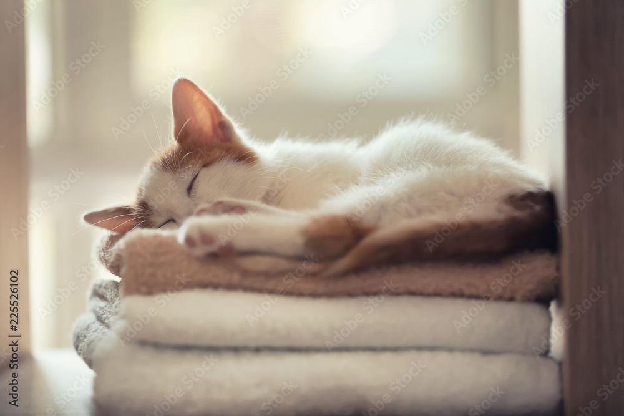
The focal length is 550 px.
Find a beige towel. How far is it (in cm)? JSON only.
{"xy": [299, 279], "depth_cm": 36.2}
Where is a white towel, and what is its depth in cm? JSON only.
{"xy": [333, 323], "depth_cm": 34.7}
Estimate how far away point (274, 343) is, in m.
0.349
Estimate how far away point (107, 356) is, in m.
0.348
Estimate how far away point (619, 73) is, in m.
0.344
